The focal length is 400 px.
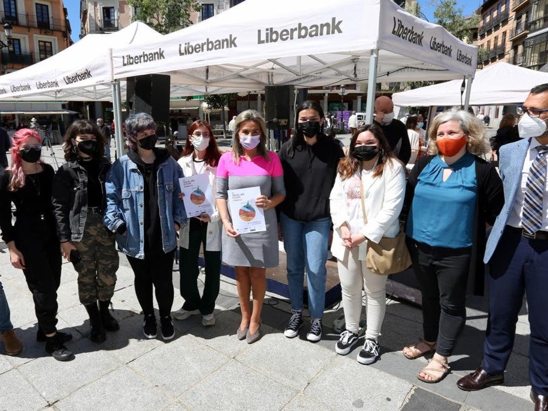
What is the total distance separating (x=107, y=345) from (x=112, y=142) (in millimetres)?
25449

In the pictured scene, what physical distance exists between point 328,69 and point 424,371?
195 inches

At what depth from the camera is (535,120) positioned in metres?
2.32

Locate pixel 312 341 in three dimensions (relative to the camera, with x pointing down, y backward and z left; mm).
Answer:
(1132, -3317, -313)

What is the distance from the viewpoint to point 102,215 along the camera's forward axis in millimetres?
2988

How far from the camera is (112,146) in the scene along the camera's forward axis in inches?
917

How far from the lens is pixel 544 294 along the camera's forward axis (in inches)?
95.7

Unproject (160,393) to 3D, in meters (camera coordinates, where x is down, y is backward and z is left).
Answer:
(1.28, -2.65, 0.77)

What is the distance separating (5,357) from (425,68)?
5834 mm

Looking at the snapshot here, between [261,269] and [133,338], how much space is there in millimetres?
1269

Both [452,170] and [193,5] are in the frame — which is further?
[193,5]

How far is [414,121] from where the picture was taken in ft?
31.6

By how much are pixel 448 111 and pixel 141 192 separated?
89.3 inches

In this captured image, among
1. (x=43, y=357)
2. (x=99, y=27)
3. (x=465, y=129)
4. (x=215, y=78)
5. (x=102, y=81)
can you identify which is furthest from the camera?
(x=99, y=27)

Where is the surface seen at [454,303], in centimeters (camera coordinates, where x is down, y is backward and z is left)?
(65, -272, -120)

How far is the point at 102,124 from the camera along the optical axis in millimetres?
20863

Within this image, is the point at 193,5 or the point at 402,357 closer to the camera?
the point at 402,357

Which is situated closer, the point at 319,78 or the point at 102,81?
the point at 102,81

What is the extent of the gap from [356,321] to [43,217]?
2.53 meters

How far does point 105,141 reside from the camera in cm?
312

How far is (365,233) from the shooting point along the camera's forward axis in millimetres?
2795

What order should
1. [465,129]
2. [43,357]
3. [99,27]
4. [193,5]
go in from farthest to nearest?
[99,27]
[193,5]
[43,357]
[465,129]

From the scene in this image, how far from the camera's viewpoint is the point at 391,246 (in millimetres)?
2821
